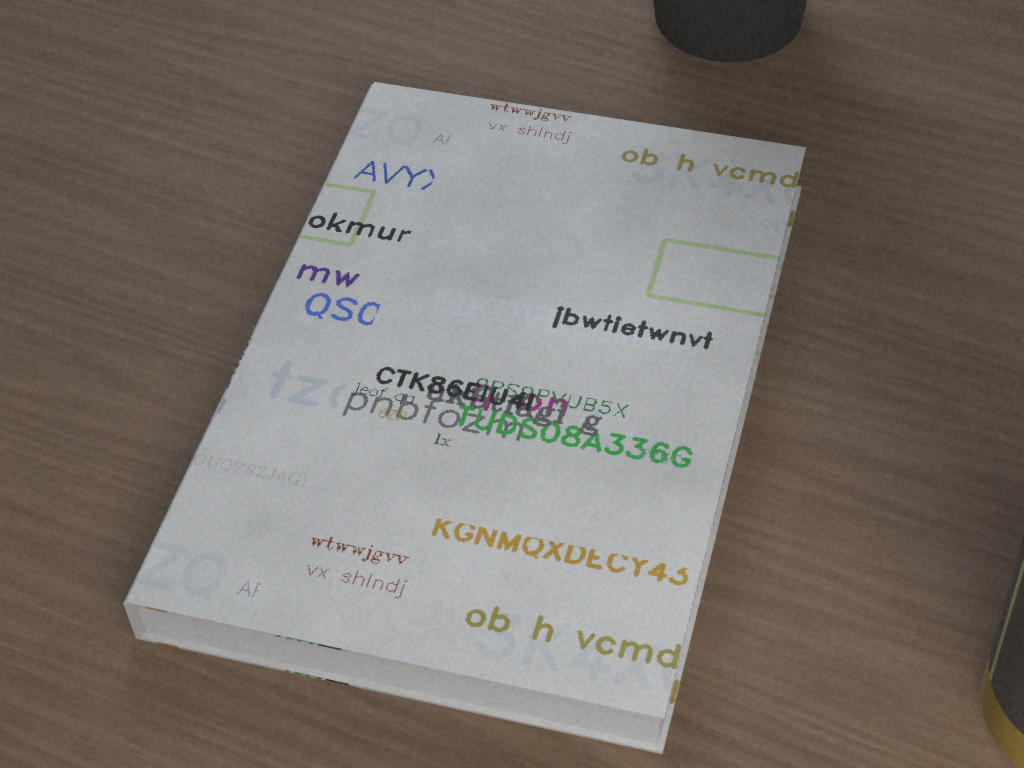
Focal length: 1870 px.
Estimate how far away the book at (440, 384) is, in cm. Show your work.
Real span ~ 15.1 cm
Endpoints: (250, 338), (734, 457)
Apparent span = sqrt((734 - 250)**2 + (457 - 338)**2) = 498 px
Depth = focal length * real span / apparent span = 1870 * 15.1 / 498 = 56.7 cm
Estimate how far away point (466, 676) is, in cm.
49.1
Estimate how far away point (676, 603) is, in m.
0.502
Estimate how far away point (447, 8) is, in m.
0.698
